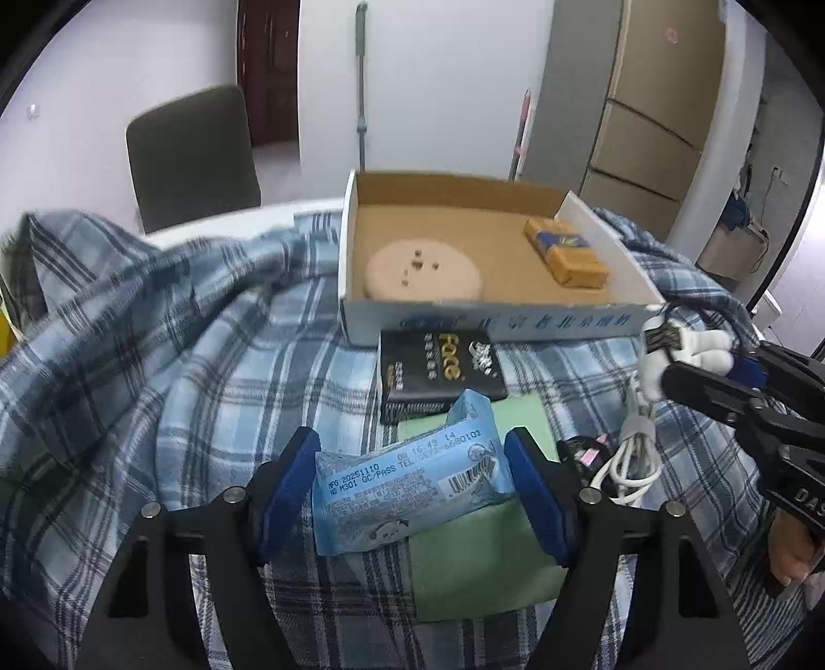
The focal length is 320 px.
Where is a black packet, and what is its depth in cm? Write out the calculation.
Location: (425, 368)
Edge pixels: (379, 378), (500, 370)
Span in the image = sqrt((500 - 379)^2 + (378 - 370)^2) = 121 px
Physical span: about 6.3 cm
Depth = focal length * physical span / span in the image = 320 * 6.3 / 121 = 16.7 cm
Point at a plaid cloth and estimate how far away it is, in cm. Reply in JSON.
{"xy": [159, 375], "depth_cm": 13.8}
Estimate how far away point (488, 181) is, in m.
0.289
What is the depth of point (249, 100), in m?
2.375
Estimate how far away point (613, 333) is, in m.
0.211
